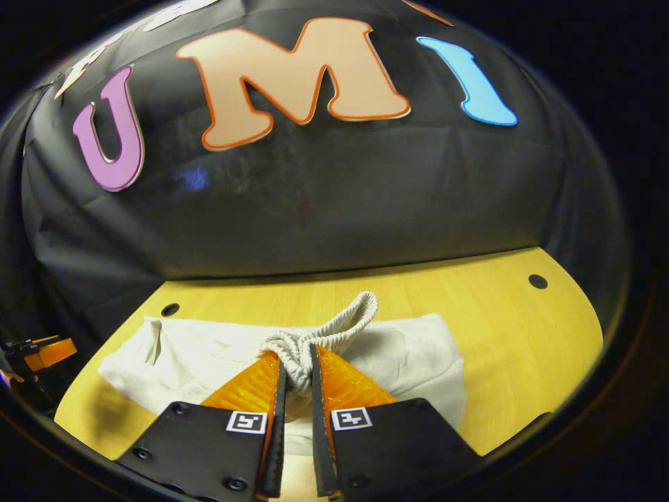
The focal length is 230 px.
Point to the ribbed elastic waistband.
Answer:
[350, 314]

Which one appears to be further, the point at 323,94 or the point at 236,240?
the point at 236,240

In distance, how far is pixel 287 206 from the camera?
1.353 ft

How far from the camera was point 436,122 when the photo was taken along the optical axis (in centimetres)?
33.5

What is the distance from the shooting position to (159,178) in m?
0.34

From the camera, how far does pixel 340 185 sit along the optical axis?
39.6cm

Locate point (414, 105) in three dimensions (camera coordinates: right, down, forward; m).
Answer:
(0.169, -0.310, 0.319)

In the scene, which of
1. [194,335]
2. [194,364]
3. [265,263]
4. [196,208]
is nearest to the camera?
[194,364]

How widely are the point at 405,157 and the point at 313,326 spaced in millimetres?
391

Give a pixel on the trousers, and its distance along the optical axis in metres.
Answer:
(189, 355), 0.272 metres

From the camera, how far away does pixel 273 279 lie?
20.56 inches

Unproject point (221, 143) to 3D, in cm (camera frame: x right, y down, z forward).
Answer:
(-19.8, -23.1, 32.7)

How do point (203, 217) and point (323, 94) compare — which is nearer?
point (323, 94)

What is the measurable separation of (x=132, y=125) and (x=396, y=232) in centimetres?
63.9

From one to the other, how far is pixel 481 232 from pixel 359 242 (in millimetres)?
311

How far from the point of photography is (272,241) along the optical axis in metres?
0.46

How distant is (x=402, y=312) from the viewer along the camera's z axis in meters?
0.38

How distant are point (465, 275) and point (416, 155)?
0.31 meters

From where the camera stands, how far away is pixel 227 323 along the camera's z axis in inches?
15.20

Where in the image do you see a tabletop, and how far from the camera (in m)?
(169,308), 0.422 m
